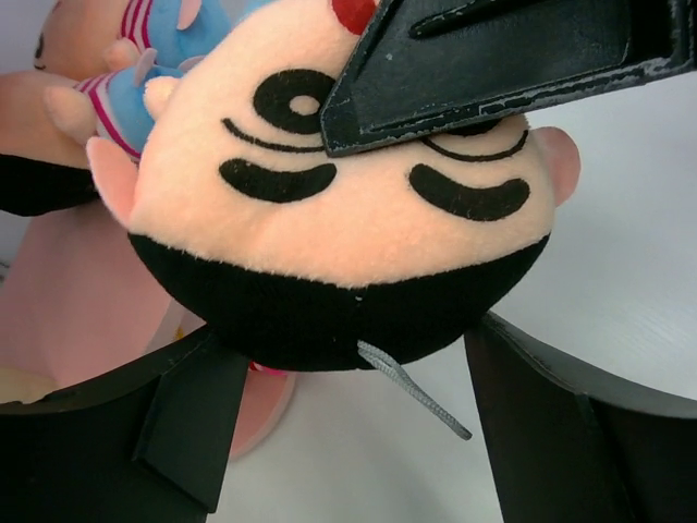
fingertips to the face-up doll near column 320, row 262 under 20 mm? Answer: No
